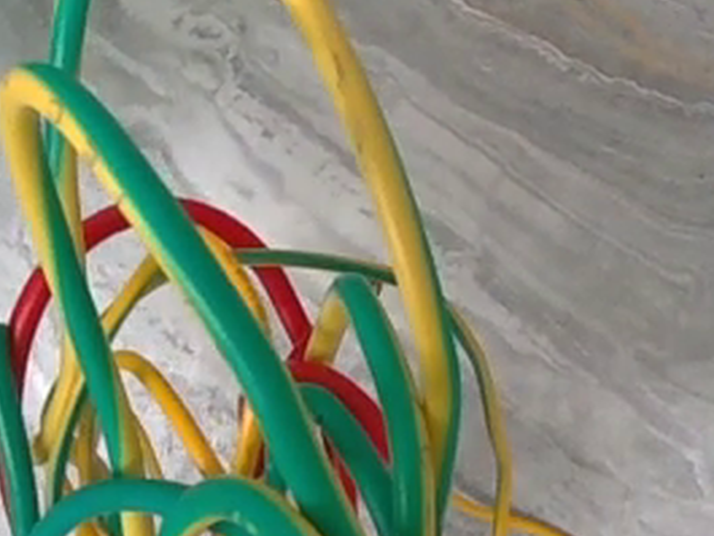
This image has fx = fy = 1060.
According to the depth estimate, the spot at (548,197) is 6.9 inches from the camera.
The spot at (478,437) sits 7.1 inches from the camera.
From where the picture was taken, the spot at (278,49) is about 8.1 inches away.
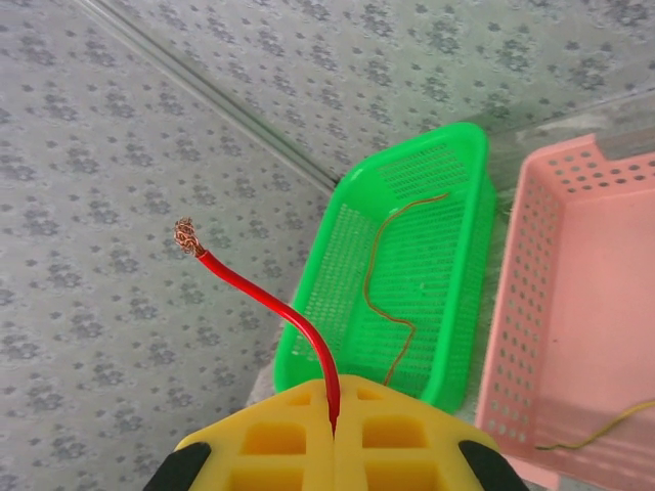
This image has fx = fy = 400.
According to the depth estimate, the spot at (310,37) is 22.4 inches from the camera.
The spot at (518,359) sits 13.8 inches from the camera.
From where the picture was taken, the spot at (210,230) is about 29.9 inches away.
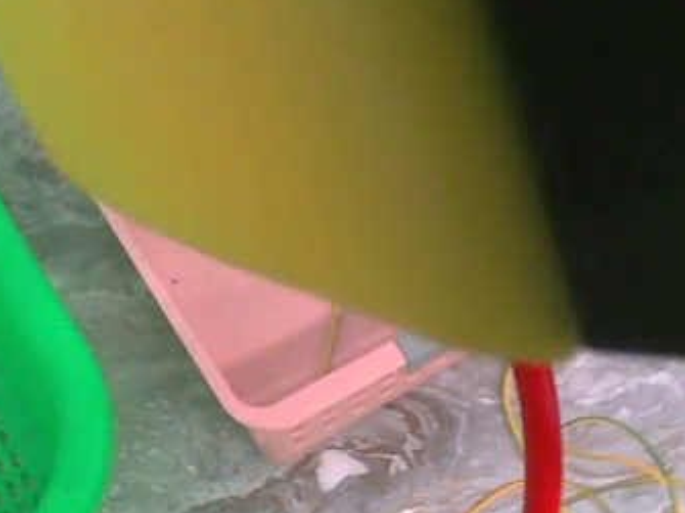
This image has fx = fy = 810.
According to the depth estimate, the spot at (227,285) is 15.9 inches from the camera.
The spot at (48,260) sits 16.5 inches from the camera.
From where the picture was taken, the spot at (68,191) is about 17.4 inches away.
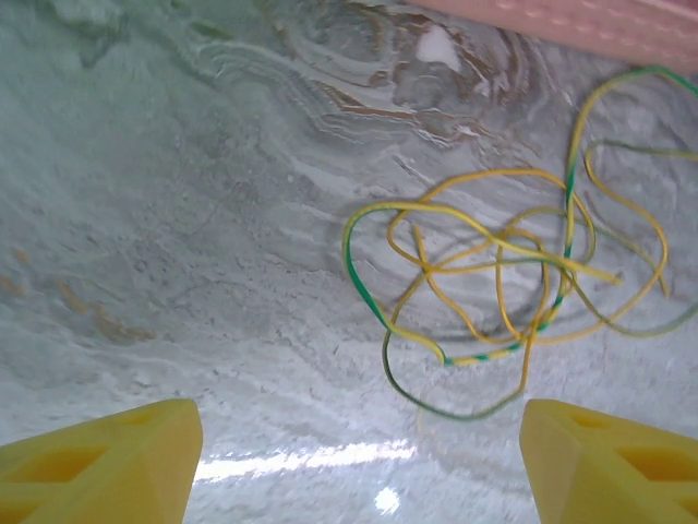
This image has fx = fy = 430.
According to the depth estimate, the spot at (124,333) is 5.5 inches from the camera.
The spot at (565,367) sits 8.4 inches from the camera.
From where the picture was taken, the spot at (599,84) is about 8.7 inches away.
